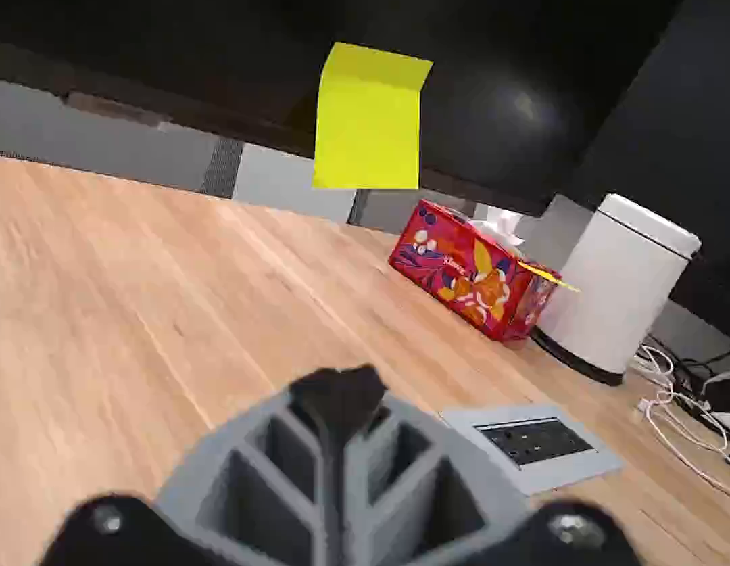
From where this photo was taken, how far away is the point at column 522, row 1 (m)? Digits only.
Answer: 0.352
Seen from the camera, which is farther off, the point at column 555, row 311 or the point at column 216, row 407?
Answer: point at column 555, row 311
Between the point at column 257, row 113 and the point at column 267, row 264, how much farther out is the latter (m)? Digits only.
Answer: 0.520
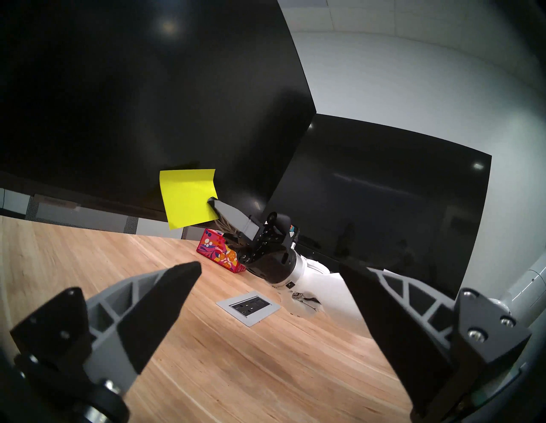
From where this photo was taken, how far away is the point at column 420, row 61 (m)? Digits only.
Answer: 1.380
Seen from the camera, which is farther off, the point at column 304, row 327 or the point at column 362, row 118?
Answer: point at column 362, row 118
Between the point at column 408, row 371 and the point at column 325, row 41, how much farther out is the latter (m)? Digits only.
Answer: 1.740
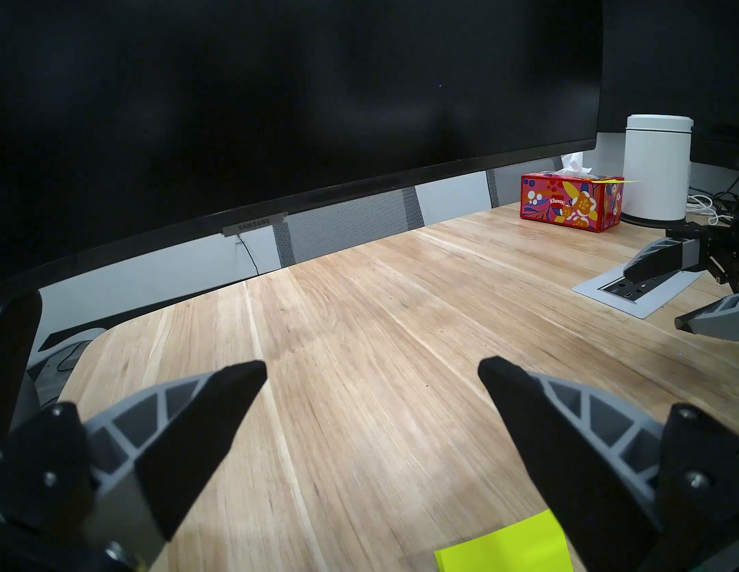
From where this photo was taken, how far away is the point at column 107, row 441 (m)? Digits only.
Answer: 0.060
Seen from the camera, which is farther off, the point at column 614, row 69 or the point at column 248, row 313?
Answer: point at column 614, row 69
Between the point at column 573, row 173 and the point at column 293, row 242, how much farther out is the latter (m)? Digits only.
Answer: 0.181
